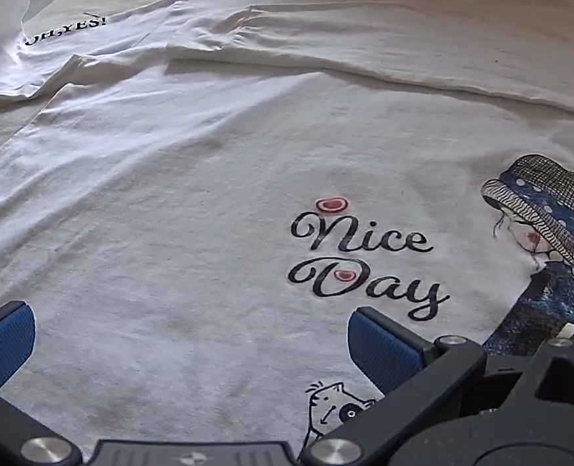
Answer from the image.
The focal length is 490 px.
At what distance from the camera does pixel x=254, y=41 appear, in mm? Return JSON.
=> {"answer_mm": 359}
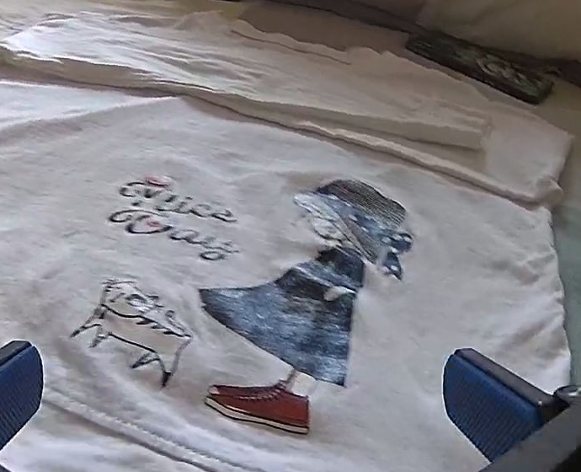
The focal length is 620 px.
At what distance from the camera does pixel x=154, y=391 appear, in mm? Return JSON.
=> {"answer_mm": 225}
